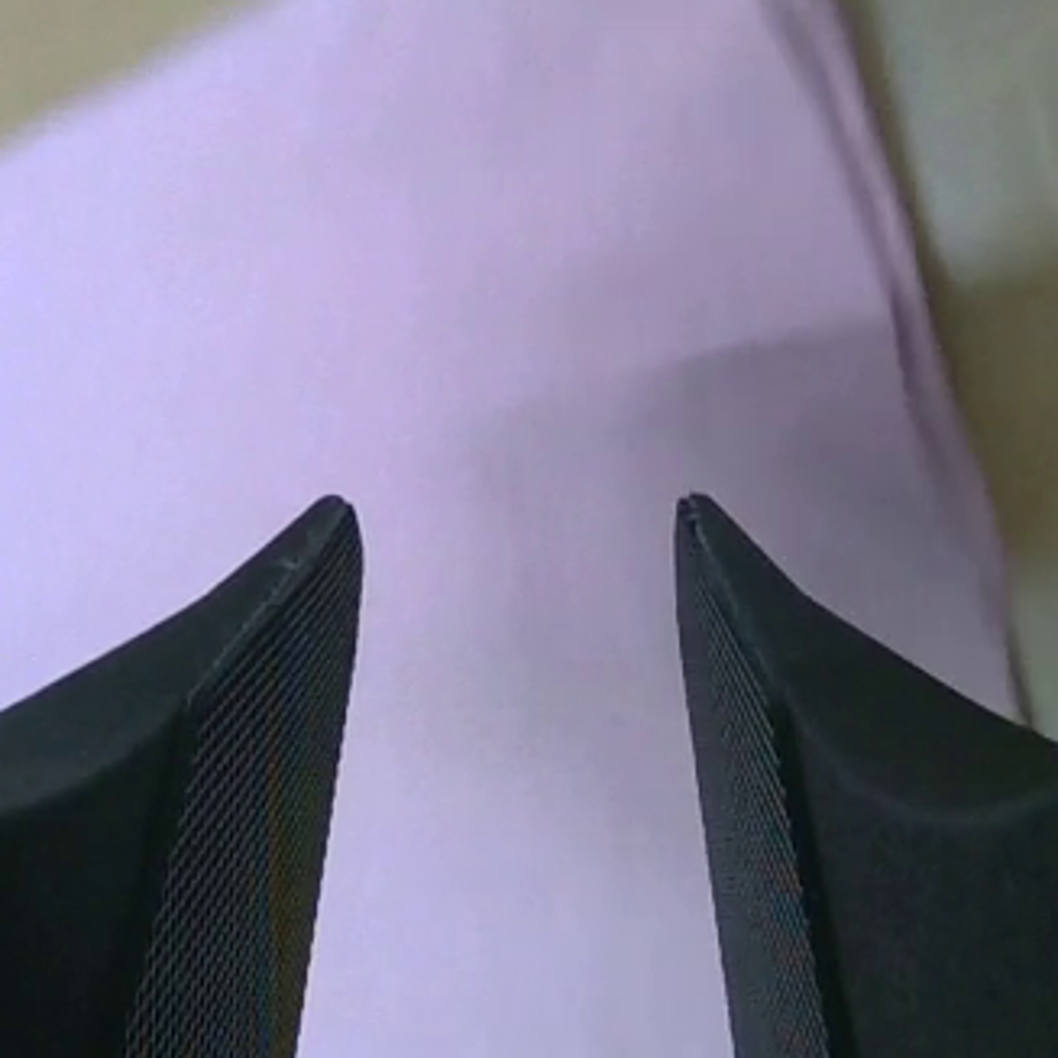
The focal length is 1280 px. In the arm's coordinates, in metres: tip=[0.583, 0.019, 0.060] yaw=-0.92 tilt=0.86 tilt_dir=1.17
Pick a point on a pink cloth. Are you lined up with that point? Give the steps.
Pink cloth: pixel (499, 237)
Spot straight below the gripper: (647, 459)
Error right in the picture ≈ -0.023 m
Error up in the picture ≈ 0.031 m
Picture right, in the arm's axes = (cos(yaw), sin(yaw)) = (cos(-0.92), sin(-0.92)) = (0.606, -0.796)
Picture up, in the arm's axes = (-sin(yaw), cos(yaw)) = (0.796, 0.606)
Move = error right × picture right + error up × picture up = -0.023 × (0.606, -0.796) + 0.031 × (0.796, 0.606) = (0.011, 0.037) m
Goal = tip + move = (0.583, 0.019) + (0.011, 0.037) = (0.594, 0.056) m
Length of the move = √(0.011² + 0.037²) = 0.039 m
Lined up (within 0.02 m)? 0.039 ≥ 0.02, so no
